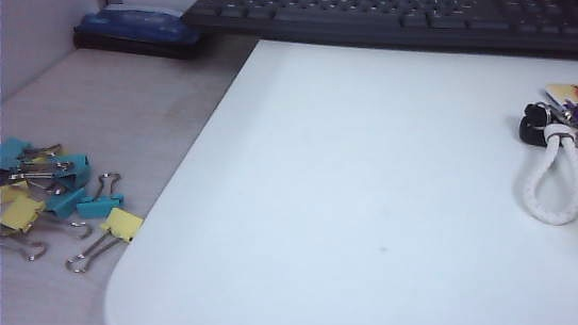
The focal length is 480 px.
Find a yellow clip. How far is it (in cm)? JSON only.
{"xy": [124, 224], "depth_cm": 30.5}
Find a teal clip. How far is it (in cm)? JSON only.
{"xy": [96, 207], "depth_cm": 31.8}
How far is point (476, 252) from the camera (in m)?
0.236
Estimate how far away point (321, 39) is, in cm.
43.4
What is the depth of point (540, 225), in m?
0.254
